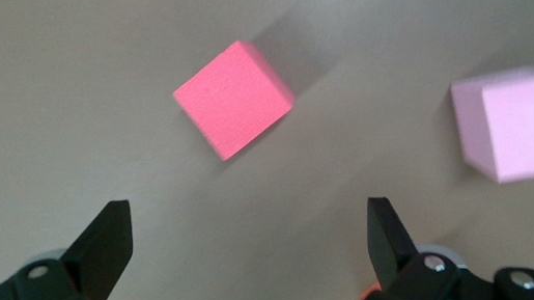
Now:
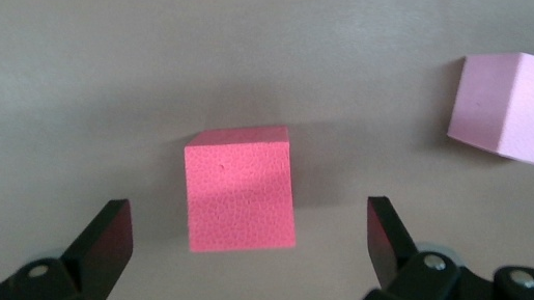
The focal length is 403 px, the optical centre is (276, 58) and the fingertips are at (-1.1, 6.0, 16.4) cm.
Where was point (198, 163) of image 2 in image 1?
[189, 96]
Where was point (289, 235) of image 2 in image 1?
[282, 105]
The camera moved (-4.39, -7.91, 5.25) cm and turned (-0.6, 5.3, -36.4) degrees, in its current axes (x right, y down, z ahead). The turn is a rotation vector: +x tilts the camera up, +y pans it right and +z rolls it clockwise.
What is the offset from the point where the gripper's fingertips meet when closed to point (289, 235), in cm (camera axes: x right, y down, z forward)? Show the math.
Match in image 1: (282, 105)
Lens distortion: small
With the camera's turn undone = (282, 105) rotated by (0.6, -5.3, 36.4) degrees = (219, 84)
Parallax in y = 84 - 235 = -151 px
Pixels from centre = 84 - 58 = 26 px
Depth = (focal length · move down - pixels from centre · move ahead) / parallax = (403 · (-7.91) - 26 · 5.25) / (-151) = (-3187.73 - 136.5) / (-151) = -3324.23 / (-151) = 22.0 cm
Right of the camera = (x - centre x) · depth / focal length = (289 - 276) · 22.0 / 403 = 0.7 cm
Down from the camera = (y - centre y) · depth / focal length = (235 - 58) · 22.0 / 403 = 9.7 cm
From the fingertips = (right, down, depth) - fingertips = (0.7, 9.7, 22.0) - (-1.1, 6.0, 16.4) = (1.8, 3.7, 5.6) cm
Between the fingers? no
